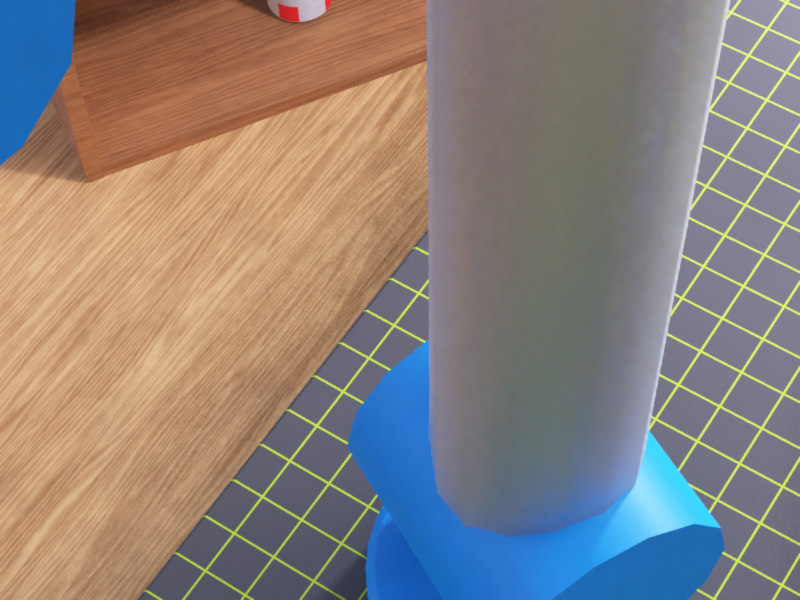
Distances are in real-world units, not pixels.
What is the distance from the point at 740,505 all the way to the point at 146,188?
1053mm

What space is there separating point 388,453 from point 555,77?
0.939 feet

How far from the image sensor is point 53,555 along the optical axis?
62.95 inches

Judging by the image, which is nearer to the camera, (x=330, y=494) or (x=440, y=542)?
(x=440, y=542)

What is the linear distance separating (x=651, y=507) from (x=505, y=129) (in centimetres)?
23.7

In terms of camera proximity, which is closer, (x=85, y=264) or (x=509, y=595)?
(x=509, y=595)

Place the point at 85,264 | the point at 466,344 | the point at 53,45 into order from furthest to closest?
the point at 85,264 → the point at 466,344 → the point at 53,45

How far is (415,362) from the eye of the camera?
28.79 inches

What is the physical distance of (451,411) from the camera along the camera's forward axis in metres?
0.650

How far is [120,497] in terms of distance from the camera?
162.7 cm

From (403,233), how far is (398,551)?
3.212ft

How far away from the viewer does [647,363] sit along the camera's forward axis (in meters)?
0.618

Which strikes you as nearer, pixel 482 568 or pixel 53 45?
pixel 53 45

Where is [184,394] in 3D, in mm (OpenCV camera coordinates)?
(-192, 84, 1682)

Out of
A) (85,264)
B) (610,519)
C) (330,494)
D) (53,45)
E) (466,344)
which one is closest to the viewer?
(53,45)

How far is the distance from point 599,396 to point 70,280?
3.937ft

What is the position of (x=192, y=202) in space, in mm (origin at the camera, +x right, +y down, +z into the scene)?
(-198, -93, 1797)

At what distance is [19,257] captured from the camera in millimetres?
1768

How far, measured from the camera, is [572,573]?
0.679 m

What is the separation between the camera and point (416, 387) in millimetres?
728

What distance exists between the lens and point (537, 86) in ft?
1.574

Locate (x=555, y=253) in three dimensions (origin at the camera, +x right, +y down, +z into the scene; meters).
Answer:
(0.045, -0.013, 0.540)

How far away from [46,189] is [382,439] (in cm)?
113.6
